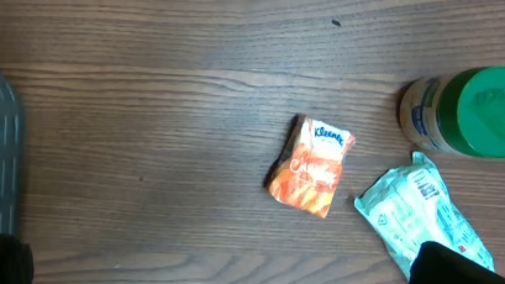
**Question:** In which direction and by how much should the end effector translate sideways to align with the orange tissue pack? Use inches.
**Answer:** 2.9 inches right.

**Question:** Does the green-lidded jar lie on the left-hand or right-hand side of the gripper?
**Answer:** Right.

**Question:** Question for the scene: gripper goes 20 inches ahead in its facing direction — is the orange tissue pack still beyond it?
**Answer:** No.

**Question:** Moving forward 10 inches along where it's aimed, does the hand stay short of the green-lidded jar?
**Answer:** No.

